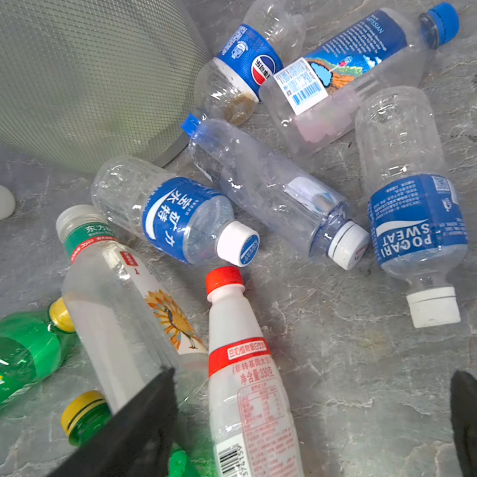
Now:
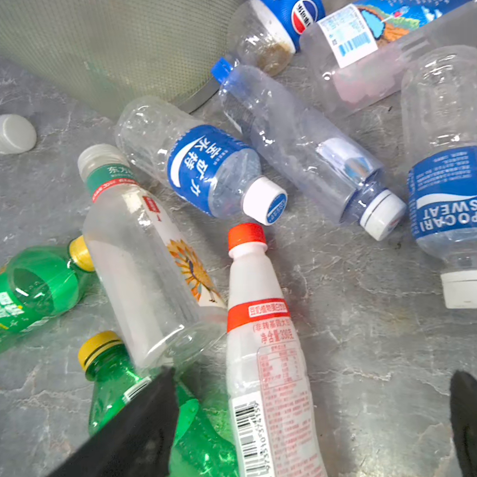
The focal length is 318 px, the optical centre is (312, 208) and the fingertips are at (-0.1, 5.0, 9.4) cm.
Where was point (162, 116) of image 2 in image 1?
[136, 173]
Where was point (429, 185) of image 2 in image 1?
[385, 213]
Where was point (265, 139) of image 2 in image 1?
[233, 185]
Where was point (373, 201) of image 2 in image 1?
[337, 233]
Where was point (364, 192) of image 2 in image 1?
[329, 225]
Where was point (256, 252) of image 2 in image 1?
[233, 294]
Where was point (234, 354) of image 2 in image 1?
[216, 399]
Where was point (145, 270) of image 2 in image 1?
[127, 324]
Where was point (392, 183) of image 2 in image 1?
[357, 213]
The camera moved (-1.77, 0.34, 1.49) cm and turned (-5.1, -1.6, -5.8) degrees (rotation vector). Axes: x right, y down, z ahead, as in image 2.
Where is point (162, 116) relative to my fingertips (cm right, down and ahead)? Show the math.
In image 1: (136, 173)
Lens distortion: small, but non-square pixels can throw off triangulation
Estimated depth ≈ 27.0 cm
Right of the camera ≈ -12.7 cm
Down from the camera ≈ -7.4 cm
From the fingertips = (right, down, depth) - fingertips = (-12.7, -7.4, 27.0) - (-0.1, 5.0, 9.4) = (-12.6, -12.4, 17.6) cm
Between the fingers? no
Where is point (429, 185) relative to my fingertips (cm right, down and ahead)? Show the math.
In image 1: (385, 213)
Lens distortion: small
Without the rotation = (385, 213) rotated by (5.1, 1.6, 5.8) degrees = (395, 193)
Shift in x = 395 - 429 = -34 px
Pixels from centre = 395 - 312 = 83 px
Depth = (focal length × move right - pixels from centre × move ahead) / shift = (318 × (-1.77) - 83 × 1.49) / (-34) = (-562.86 - 123.67) / (-34) = -686.53 / (-34) = 20.2 cm
Right of the camera = (x - centre x) × depth / focal length = (429 - 312) × 20.2 / 318 = 7.4 cm
Down from the camera = (y - centre y) × depth / focal length = (185 - 208) × 20.2 / 318 = -1.5 cm
From the fingertips = (right, down, depth) - fingertips = (7.4, -1.5, 20.2) - (-0.1, 5.0, 9.4) = (7.5, -6.5, 10.8) cm
Between the fingers? no
